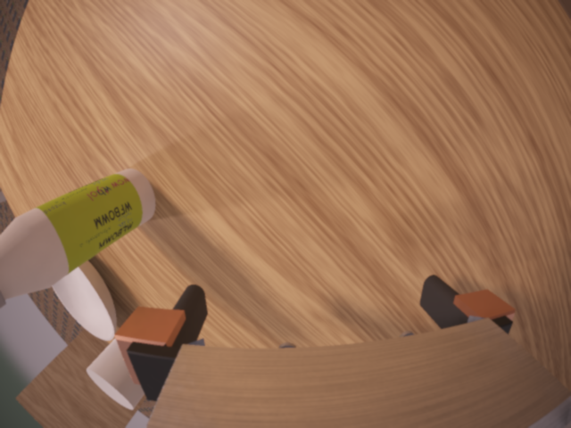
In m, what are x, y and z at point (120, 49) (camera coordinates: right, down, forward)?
(-0.120, -0.120, 0.144)

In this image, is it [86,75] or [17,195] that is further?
[17,195]

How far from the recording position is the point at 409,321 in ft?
0.549

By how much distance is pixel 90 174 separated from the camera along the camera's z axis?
0.196 metres

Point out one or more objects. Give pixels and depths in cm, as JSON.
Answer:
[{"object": "bowl", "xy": [87, 300], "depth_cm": 27.9}, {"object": "bottle", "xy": [70, 231], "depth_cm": 11.4}]

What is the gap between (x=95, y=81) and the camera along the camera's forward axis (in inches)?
6.28

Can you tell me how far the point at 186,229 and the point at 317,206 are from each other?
3.85 inches

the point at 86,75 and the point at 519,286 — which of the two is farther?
the point at 86,75

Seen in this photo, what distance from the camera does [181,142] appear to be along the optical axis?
160 millimetres

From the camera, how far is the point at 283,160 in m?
0.148

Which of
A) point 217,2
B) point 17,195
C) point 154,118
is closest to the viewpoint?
point 217,2

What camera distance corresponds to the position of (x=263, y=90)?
13.5cm

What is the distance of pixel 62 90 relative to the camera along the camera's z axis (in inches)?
6.76

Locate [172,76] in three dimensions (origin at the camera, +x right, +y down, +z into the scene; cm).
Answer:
(-7.1, -8.7, 14.4)

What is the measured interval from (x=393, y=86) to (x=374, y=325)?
0.158 m

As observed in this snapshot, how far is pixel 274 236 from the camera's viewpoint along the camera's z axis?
0.553 feet

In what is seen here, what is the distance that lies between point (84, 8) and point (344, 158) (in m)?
0.253

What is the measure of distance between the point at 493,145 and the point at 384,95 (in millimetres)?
67
